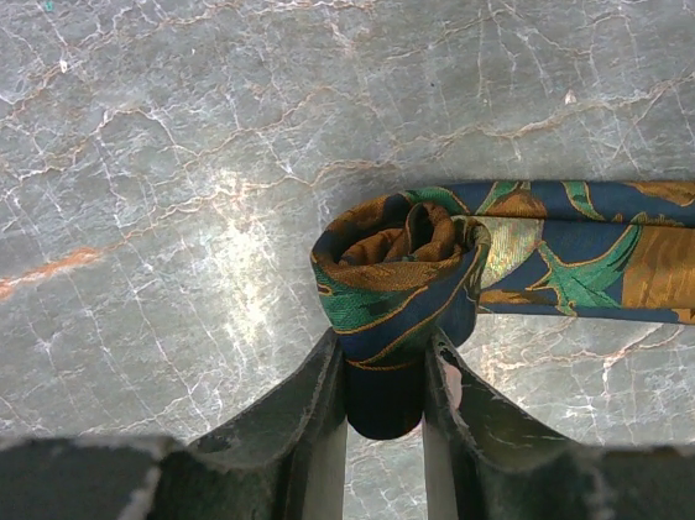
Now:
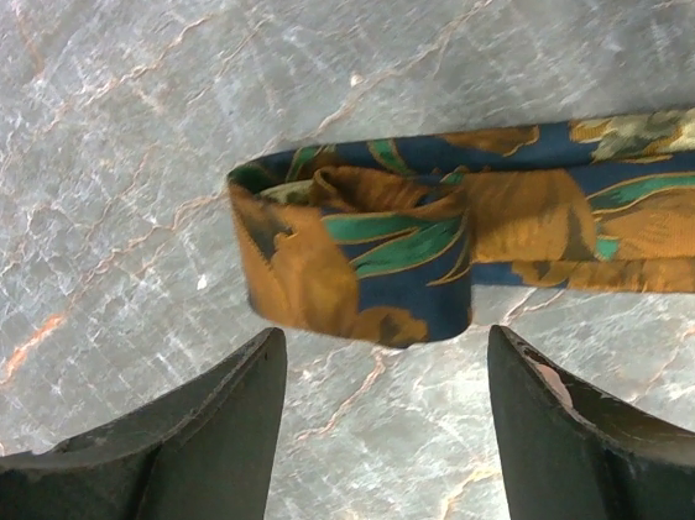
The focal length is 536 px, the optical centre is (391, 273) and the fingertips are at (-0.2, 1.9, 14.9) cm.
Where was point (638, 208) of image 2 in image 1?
out of view
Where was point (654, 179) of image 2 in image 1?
out of view
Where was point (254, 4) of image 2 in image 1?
out of view
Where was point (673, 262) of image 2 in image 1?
out of view
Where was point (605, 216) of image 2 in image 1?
out of view
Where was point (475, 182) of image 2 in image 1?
[653, 233]
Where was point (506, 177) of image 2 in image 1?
[678, 232]
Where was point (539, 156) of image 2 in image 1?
out of view
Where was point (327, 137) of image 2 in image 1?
[523, 143]
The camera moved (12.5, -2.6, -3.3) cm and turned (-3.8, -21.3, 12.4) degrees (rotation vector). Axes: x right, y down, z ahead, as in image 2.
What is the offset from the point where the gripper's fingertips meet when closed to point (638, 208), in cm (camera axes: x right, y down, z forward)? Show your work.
Same point in image 1: out of view, so can't triangulate
Depth by eye ≈ 16.5 cm
Right of the camera = (x - centre x) × depth / focal length = (638 - 391) × 16.5 / 536 = 7.6 cm
Down from the camera = (y - centre y) × depth / focal length = (208 - 273) × 16.5 / 536 = -2.0 cm
Offset = (right, down, depth) - fingertips = (7.6, -2.0, 16.5) - (-0.2, 1.9, 14.9) = (7.8, -3.9, 1.6) cm
If I closed now, would that point be between the fingertips? no
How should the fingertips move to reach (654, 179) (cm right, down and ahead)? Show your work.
Same point in image 1: out of view, so can't triangulate
Depth by eye ≈ 16.3 cm
Right of the camera = (x - centre x) × depth / focal length = (654 - 391) × 16.3 / 536 = 8.0 cm
Down from the camera = (y - centre y) × depth / focal length = (179 - 273) × 16.3 / 536 = -2.9 cm
Offset = (right, down, depth) - fingertips = (8.0, -2.9, 16.3) - (-0.2, 1.9, 14.9) = (8.2, -4.8, 1.4) cm
If I closed now, would that point be between the fingertips? no
